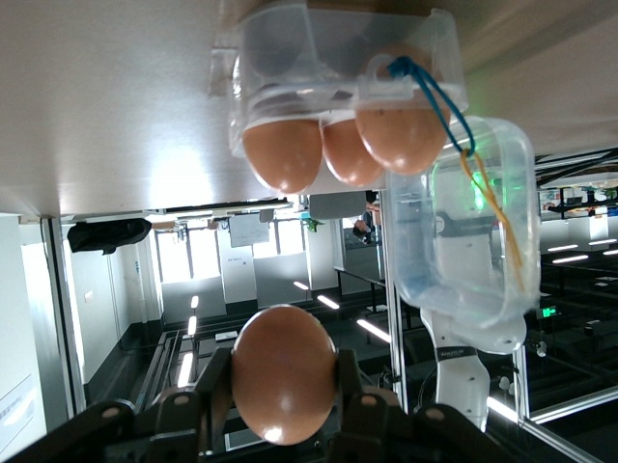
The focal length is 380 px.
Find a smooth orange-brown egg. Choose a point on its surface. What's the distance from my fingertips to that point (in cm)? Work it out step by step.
Where the fingertips would meet: at (286, 369), depth ≈ 16.4 cm
Smooth orange-brown egg: at (284, 359), depth ≈ 13.7 cm
Forward = object depth − fingertip depth = 13.7 − 16.4 = -2.7 cm
Right of the fingertips ≈ 0.1 cm
Down from the fingertips ≈ -1.3 cm
Distance = √(forward² + right² + down²) = √((-2.7)² + 0.1² + (-1.3)²) = 3.0 cm
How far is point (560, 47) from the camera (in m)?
0.196
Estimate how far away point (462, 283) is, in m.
0.192
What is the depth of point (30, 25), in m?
0.131
